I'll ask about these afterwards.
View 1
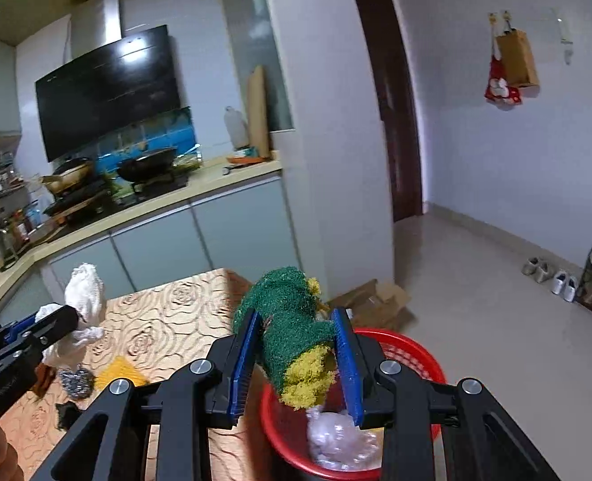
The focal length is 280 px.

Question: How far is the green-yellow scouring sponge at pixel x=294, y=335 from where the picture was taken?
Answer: 9.8 centimeters

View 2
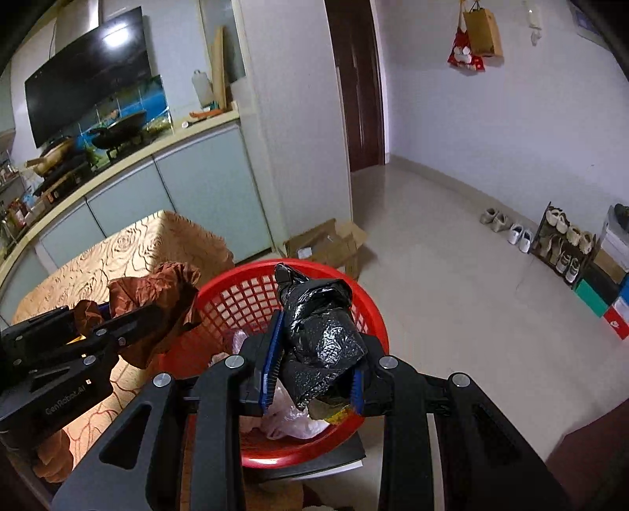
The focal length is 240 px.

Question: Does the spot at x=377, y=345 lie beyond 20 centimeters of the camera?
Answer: no

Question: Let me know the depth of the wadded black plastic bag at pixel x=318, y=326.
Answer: 9.4 centimeters

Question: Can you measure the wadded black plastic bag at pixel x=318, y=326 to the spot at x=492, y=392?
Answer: 95.5 centimeters

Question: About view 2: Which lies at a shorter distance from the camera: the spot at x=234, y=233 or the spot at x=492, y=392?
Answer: the spot at x=492, y=392

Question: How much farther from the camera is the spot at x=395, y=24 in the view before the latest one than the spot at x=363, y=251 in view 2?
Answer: 31.9 centimeters

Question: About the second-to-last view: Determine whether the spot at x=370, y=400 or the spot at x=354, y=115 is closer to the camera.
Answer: the spot at x=370, y=400

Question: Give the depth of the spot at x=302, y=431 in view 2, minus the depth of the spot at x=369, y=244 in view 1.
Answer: -79.7 centimeters

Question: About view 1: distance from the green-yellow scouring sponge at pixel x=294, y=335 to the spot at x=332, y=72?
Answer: 88.3 centimeters

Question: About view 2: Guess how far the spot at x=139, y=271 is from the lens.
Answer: 28.1 centimeters

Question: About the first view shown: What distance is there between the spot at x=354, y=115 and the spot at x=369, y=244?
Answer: 48.6 centimeters

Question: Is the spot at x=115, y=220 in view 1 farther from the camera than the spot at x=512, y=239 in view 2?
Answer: no

